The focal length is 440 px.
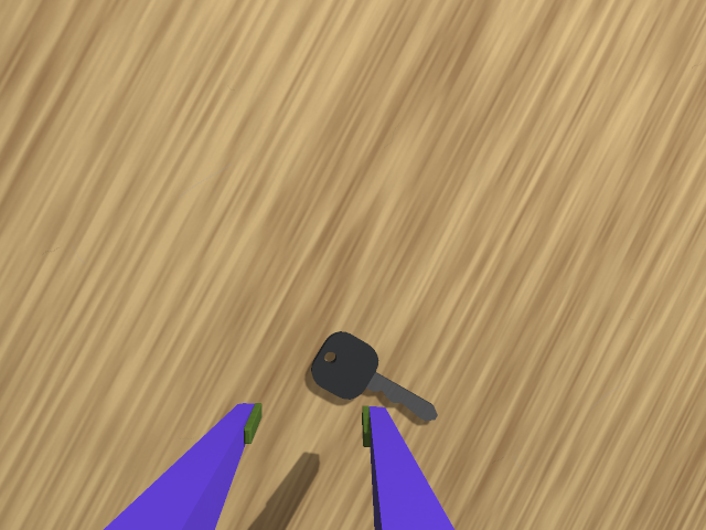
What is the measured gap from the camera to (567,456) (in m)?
0.165

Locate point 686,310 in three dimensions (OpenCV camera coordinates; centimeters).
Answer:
(12.8, 1.8, 17.0)

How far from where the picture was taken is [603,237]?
16.2 cm

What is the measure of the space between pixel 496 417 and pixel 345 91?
12.4cm

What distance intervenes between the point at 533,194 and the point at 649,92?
0.059m

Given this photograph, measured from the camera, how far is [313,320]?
5.74 inches

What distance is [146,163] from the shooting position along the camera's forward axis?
0.440 feet

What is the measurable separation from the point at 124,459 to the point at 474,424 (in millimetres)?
116

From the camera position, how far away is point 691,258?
0.169 meters

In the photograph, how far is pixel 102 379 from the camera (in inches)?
5.34

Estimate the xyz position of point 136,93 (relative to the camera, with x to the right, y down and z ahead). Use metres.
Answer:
(-0.065, -0.051, 0.132)

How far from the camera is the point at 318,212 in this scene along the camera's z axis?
5.66 inches

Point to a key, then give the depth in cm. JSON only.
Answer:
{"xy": [361, 374], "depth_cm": 14.7}

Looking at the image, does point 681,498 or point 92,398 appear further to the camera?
point 681,498

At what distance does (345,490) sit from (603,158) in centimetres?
14.8

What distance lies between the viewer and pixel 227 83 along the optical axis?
13.7cm

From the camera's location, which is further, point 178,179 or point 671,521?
point 671,521

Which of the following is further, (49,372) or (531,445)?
(531,445)
